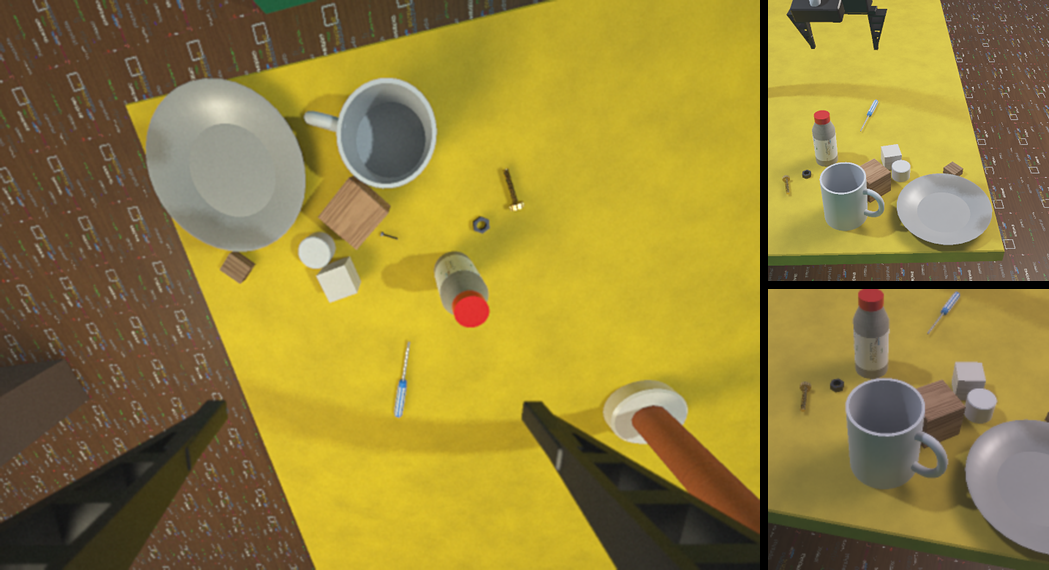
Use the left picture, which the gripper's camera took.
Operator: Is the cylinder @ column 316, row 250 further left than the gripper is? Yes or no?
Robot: Yes.
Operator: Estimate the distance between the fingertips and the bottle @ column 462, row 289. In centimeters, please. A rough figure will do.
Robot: 20 cm.
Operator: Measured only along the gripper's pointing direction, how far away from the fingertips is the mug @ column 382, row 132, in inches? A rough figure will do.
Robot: 10 in.
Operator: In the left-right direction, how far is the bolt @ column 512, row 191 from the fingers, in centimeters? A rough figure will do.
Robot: Right 14 cm.
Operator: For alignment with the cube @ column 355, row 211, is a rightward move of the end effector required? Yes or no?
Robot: No.
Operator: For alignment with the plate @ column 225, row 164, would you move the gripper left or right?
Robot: Left.
